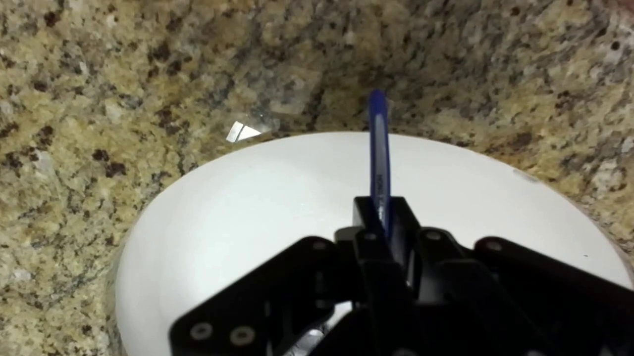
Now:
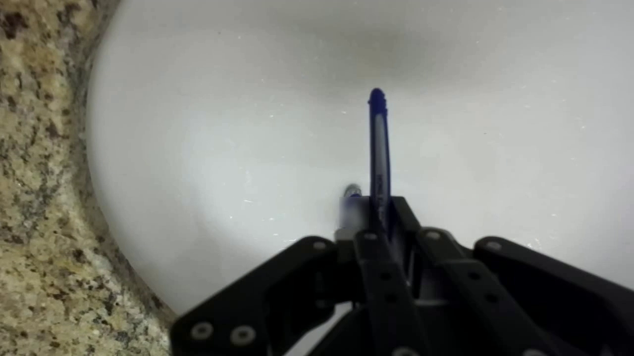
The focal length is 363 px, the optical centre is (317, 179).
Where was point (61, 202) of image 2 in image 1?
[91, 289]
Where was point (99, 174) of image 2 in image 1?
[125, 268]
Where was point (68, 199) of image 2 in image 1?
[97, 288]
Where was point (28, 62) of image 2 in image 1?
[113, 195]
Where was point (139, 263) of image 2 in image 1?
[129, 339]
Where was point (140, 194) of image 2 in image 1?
[151, 287]
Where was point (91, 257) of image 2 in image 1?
[96, 333]
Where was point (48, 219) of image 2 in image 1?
[73, 298]
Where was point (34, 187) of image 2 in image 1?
[74, 273]
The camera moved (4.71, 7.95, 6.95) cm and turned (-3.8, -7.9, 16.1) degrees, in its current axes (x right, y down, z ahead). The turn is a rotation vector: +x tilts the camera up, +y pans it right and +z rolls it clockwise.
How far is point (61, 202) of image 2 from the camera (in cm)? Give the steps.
Same point in image 1: (91, 289)
Lens distortion: small
Corrected for the turn = (91, 289) rotated by (3.8, 7.9, -16.1) degrees = (190, 304)
Parallax in x = 190 - 61 = 129 px
Pixels from centre = 190 - 317 = -127 px
Depth = (focal length * move right - pixels from centre * move ahead) / parallax = (363 * 4.71 - (-127) * 6.95) / 129 = (1709.73 - (-882.65)) / 129 = 2592.38 / 129 = 20.1 cm
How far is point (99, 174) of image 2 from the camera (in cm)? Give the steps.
Same point in image 1: (125, 268)
Lens distortion: small
Corrected for the turn = (125, 268) rotated by (3.8, 7.9, -16.1) degrees = (213, 278)
Parallax in x = 213 - 99 = 114 px
Pixels from centre = 213 - 317 = -104 px
Depth = (focal length * move right - pixels from centre * move ahead) / parallax = (363 * 4.71 - (-104) * 6.95) / 114 = (1709.73 - (-722.8)) / 114 = 2432.53 / 114 = 21.3 cm
